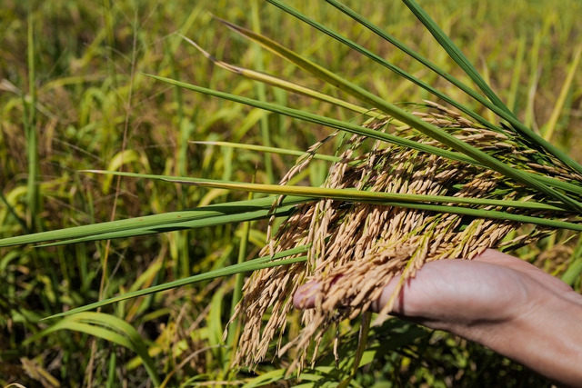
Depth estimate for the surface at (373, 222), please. Close to 49.4 cm.
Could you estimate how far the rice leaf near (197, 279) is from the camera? That's 47.4 cm.
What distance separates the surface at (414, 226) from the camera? Maybe 50.5 cm.
